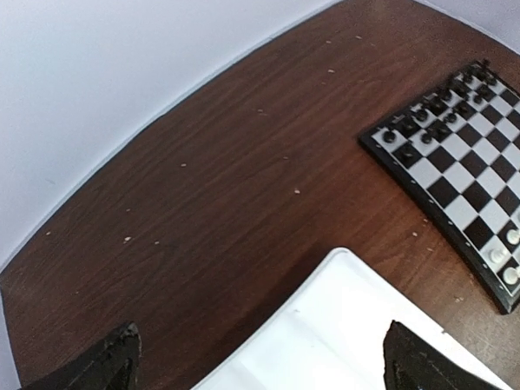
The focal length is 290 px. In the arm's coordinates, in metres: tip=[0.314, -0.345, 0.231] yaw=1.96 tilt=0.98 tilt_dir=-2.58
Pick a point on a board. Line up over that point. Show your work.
Board: at (455, 148)
Going straight down, the gripper lands at: (313, 344)
Gap right in the image ≈ 0.202 m
Gap up in the image ≈ 0.205 m
Image right, in the arm's axes = (cos(yaw), sin(yaw)) = (cos(1.96), sin(1.96)) = (-0.379, 0.925)
Image up, in the arm's axes = (-sin(yaw), cos(yaw)) = (-0.925, -0.379)
Move = gap right × image right + gap up × image up = 0.202 × (-0.379, 0.925) + 0.205 × (-0.925, -0.379) = (-0.266, 0.109) m
Target = tip + move = (0.314, -0.345) + (-0.266, 0.109) = (0.048, -0.236) m
Length of the move = √((-0.266)² + 0.109²) = 0.287 m
Lined up already (within 0.02 m)? 0.287 ≥ 0.02, so no
